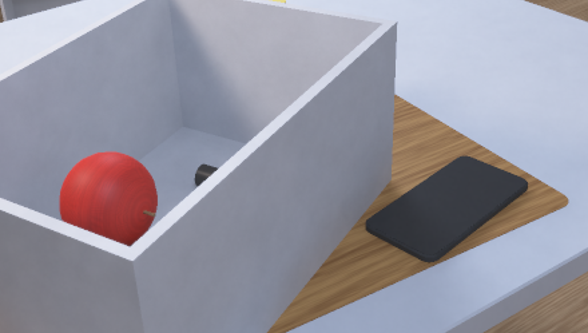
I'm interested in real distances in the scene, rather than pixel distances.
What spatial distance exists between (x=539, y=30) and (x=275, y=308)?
25.67 inches

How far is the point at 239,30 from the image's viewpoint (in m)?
0.818

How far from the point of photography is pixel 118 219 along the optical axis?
1.934 feet

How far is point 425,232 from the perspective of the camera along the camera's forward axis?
0.744 meters

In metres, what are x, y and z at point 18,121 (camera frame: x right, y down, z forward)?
(-0.241, -0.039, 0.695)

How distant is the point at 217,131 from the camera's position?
904mm

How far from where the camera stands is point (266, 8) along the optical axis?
2.589 feet

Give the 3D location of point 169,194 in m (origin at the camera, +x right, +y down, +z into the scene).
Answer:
(-0.125, 0.028, 0.813)

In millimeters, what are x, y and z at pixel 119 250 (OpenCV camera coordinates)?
(-101, 49, 470)

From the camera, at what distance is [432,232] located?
744mm

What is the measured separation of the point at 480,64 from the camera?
1.044 m

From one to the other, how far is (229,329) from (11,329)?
15.8cm

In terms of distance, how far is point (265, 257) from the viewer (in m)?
0.616

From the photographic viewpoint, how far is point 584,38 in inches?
43.27
